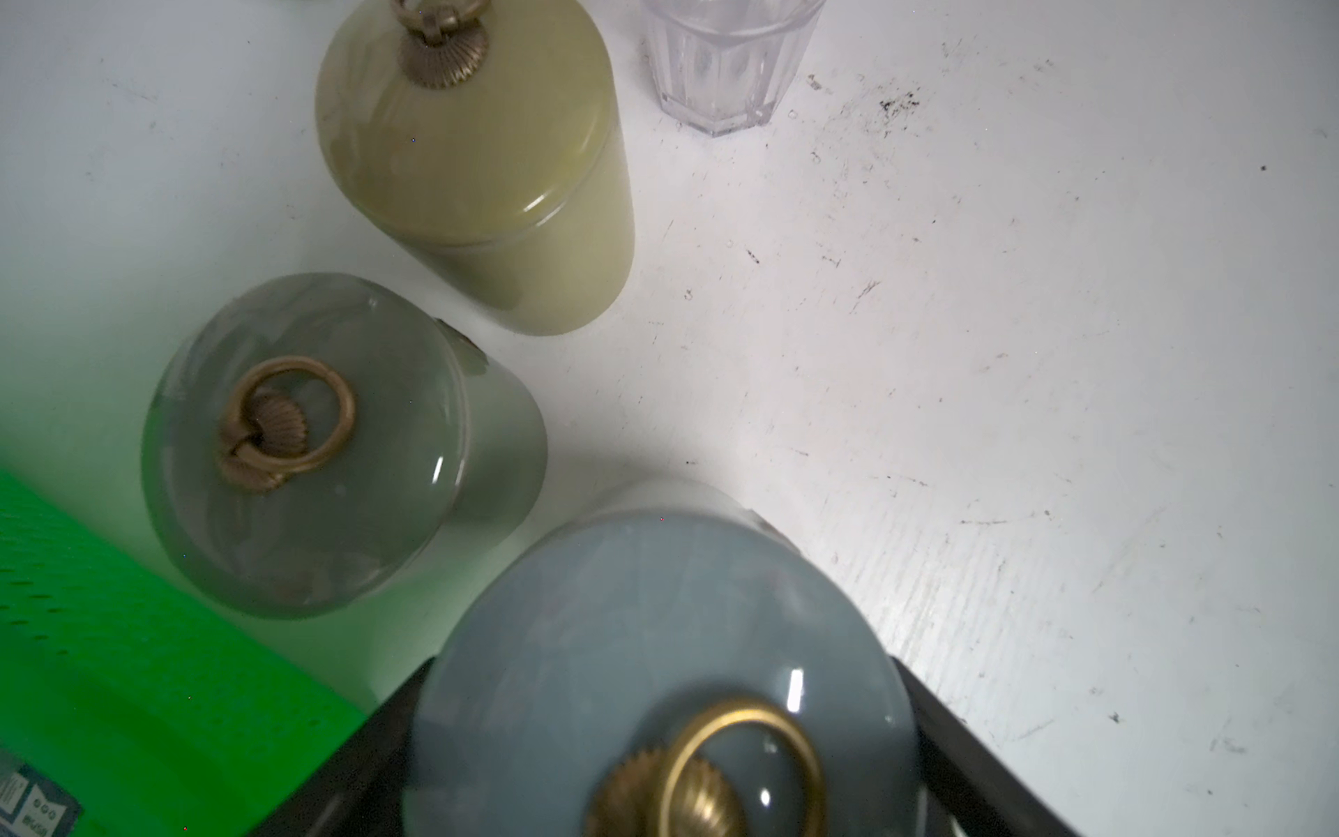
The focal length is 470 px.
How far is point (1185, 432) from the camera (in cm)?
18.8
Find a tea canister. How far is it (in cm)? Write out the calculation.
Location: (616, 593)
Endpoints: (436, 658), (892, 658)
Span in the image = 892 − 436 = 456 px
Actual span ≈ 7.0 cm
Depth = focal length × actual span ÷ span in the image = 470 × 7.0 ÷ 456 = 7.2 cm
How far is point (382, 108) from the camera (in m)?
0.114
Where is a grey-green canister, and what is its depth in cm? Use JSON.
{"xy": [311, 450], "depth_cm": 10.2}
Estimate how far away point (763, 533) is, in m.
0.075
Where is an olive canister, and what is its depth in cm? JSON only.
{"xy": [471, 168], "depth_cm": 11.4}
